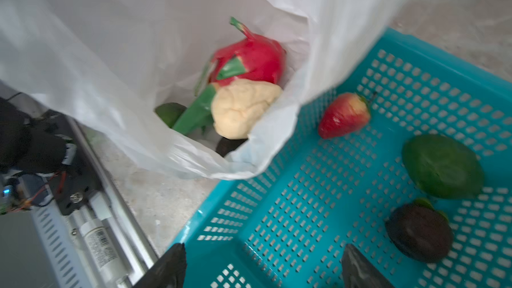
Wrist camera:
<question>Is the red-pink fruit at (347, 116) lost if only the right half of the frame is kept?</question>
<answer>no</answer>
<question>Is it true that the red-pink fruit at (347, 116) is anywhere but the left half of the image?</question>
<answer>yes</answer>
